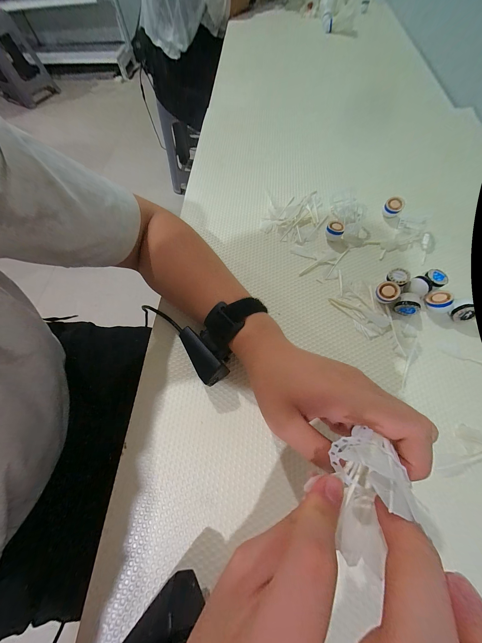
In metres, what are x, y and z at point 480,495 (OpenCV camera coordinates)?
(0.235, 0.171, 0.212)

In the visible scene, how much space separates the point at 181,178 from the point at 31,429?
1.468m

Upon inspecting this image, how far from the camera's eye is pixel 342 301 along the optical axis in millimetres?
303

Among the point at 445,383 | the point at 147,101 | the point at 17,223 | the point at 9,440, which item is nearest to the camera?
the point at 17,223

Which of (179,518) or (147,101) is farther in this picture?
(147,101)

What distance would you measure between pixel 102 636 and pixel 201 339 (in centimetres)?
26.3

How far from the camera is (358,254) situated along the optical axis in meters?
0.336

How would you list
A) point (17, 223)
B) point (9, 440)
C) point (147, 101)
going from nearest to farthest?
point (17, 223) → point (9, 440) → point (147, 101)

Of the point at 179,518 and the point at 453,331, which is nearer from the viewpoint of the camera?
the point at 179,518

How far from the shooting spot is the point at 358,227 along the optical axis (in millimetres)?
352

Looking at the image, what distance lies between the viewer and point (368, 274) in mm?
318

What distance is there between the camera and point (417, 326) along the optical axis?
283mm

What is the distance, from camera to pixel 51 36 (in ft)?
4.727

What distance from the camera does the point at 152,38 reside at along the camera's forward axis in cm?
86.9

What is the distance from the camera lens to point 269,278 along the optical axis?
0.326 meters

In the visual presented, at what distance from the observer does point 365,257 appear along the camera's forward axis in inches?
13.10

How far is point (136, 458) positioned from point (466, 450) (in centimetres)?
35.3

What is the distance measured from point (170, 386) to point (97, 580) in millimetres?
176

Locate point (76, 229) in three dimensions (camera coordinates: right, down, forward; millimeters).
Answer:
(-157, -88, 207)

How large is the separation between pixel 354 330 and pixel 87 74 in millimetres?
2652

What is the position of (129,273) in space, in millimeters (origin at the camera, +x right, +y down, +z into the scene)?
(-500, -217, 971)

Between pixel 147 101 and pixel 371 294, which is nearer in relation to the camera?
pixel 371 294

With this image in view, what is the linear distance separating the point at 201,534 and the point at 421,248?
467 millimetres
